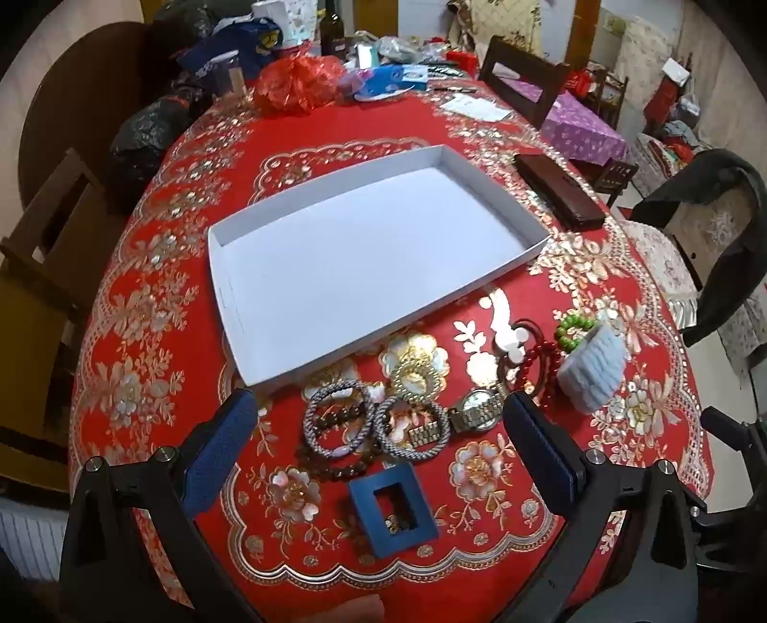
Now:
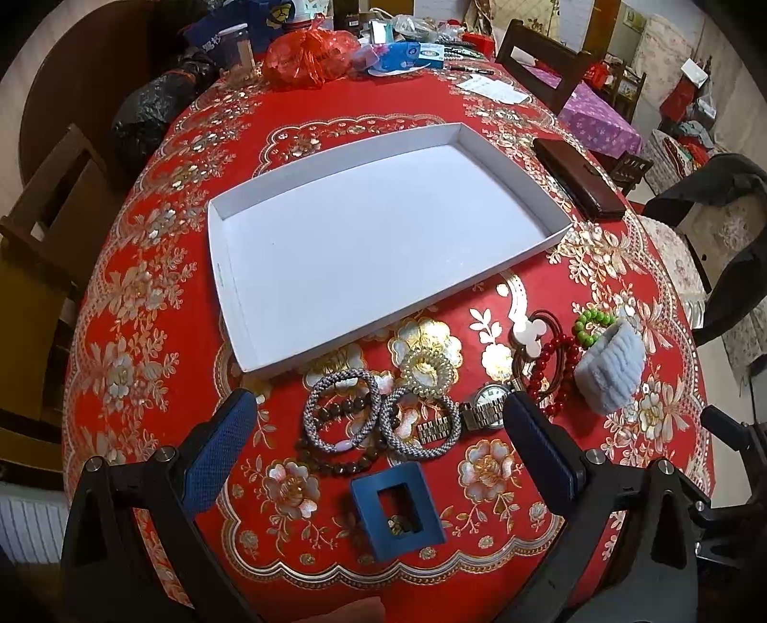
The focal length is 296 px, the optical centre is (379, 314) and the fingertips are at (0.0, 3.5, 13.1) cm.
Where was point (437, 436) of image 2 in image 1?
[428, 439]
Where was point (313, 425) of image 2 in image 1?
[312, 433]
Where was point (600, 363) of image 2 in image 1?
[580, 364]
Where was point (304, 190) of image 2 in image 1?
[297, 216]
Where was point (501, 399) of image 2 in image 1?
[486, 403]
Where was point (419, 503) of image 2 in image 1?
[414, 502]
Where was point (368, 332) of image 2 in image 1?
[360, 347]
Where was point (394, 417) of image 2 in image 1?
[387, 423]
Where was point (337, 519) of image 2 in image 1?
[338, 521]
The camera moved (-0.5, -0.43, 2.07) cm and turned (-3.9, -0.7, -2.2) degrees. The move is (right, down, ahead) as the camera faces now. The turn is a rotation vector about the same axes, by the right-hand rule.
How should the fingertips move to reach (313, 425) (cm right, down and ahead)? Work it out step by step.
In image 1: (312, 433)
Lens distortion: too large to triangulate
Depth by eye ≈ 19.6 cm
Right of the camera ≈ -4.7 cm
Down from the camera ≈ 7.9 cm
Offset = (right, down, depth) - fingertips = (-4.7, 7.9, 19.6) - (0.0, 3.5, 13.1) = (-4.7, 4.4, 6.5) cm
Between the fingers? no
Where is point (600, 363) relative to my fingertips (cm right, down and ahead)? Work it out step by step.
In image 1: (580, 364)
Lens distortion: too large to triangulate
Depth by eye ≈ 17.9 cm
Right of the camera ≈ 17.0 cm
Down from the camera ≈ 3.8 cm
Offset = (right, down, depth) - fingertips = (17.0, 3.8, 17.9) - (0.0, 3.5, 13.1) = (17.0, 0.3, 4.8) cm
Between the fingers? no
